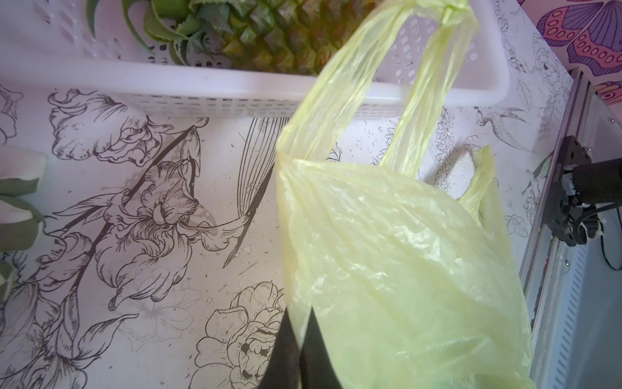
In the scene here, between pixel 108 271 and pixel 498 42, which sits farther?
pixel 498 42

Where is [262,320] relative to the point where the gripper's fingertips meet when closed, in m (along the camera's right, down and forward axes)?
(-0.034, 0.056, 0.097)

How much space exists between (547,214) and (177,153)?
54.4 centimetres

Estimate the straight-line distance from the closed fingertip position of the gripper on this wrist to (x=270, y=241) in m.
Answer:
0.113

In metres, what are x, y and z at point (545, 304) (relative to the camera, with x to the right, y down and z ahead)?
(0.363, 0.158, 0.324)

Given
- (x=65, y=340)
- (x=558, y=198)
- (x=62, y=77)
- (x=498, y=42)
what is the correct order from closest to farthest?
(x=62, y=77)
(x=65, y=340)
(x=498, y=42)
(x=558, y=198)

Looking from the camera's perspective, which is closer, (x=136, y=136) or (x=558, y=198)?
(x=136, y=136)

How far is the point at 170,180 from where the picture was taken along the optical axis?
18.5cm

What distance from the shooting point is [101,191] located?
16.8cm

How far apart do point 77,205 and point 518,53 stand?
686 millimetres

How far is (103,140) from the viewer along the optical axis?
0.569ft

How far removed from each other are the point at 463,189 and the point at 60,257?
0.429 m

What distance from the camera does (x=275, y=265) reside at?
20.4cm

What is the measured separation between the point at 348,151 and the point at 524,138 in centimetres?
36.2

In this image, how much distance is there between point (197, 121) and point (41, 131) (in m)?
0.107

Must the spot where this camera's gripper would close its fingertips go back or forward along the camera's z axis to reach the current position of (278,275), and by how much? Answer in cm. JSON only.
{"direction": "forward", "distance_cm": 10.8}

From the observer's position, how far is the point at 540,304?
1.051ft

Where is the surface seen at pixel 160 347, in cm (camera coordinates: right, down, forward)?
(-10.6, 11.2, 16.5)

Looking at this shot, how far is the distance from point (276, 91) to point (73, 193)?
171 mm

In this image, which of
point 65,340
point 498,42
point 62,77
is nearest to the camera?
point 62,77

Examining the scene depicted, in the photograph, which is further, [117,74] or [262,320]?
[262,320]

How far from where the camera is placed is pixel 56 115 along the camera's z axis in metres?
0.166

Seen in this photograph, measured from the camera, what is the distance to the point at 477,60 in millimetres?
205

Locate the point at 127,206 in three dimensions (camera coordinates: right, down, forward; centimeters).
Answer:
(-13.6, 1.2, 17.2)

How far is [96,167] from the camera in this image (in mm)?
169

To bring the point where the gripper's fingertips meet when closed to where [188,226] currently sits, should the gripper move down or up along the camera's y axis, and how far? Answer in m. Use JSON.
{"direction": "up", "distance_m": 0.022}

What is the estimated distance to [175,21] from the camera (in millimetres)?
146
